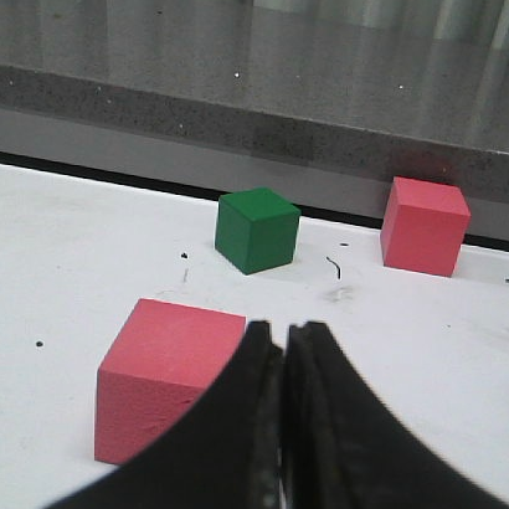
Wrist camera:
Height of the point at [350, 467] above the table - 0.20 m
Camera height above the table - 0.25 m
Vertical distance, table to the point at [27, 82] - 0.08 m
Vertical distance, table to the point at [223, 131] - 0.07 m
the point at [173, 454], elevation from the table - 0.20 m
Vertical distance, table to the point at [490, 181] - 0.07 m
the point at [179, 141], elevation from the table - 0.05 m
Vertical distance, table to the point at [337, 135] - 0.09 m
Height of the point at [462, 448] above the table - 0.00 m
